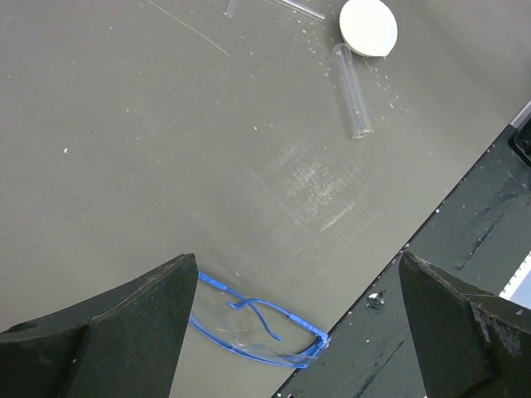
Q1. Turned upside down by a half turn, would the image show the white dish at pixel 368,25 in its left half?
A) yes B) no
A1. A) yes

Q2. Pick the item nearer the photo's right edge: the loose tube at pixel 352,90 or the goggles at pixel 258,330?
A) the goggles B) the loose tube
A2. B) the loose tube

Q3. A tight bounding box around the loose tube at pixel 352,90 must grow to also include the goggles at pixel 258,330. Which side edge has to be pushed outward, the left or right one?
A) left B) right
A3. A) left

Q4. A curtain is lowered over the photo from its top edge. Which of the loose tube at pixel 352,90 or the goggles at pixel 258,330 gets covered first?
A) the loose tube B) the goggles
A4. A) the loose tube

